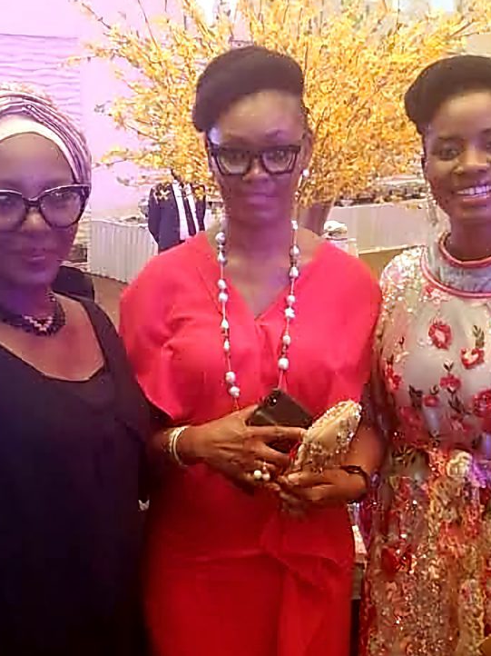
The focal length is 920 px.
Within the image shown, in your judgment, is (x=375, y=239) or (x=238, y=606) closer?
(x=238, y=606)

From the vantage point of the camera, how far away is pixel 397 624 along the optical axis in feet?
4.59

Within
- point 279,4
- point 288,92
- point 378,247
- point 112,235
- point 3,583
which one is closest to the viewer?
point 3,583

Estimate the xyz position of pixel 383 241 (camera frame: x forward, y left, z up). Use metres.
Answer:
(4.61, -0.69, 0.43)

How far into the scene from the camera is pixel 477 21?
1.91 meters

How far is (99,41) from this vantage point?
420 cm

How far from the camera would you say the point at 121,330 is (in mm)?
1387

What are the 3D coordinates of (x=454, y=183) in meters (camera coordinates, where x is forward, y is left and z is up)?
(1.29, -0.29, 0.20)

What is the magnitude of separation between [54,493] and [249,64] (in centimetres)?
65

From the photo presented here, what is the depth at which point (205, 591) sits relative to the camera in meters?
1.34

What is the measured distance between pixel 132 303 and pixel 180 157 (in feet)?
1.68

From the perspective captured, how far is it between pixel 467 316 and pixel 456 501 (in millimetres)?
268

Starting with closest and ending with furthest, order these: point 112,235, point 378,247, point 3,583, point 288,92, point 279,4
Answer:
point 3,583 < point 288,92 < point 279,4 < point 112,235 < point 378,247

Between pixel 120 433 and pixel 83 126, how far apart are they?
3.13m

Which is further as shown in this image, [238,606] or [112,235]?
[112,235]

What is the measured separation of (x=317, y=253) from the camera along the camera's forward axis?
142cm

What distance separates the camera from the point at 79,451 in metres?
1.11

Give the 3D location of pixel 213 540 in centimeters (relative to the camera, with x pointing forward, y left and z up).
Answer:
(134, 5, -31)

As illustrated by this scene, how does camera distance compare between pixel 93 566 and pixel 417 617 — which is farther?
pixel 417 617

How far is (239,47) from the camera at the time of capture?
144 cm

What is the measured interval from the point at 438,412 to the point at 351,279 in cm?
24

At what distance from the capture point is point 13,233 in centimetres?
110

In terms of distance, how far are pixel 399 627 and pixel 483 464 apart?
0.29 m
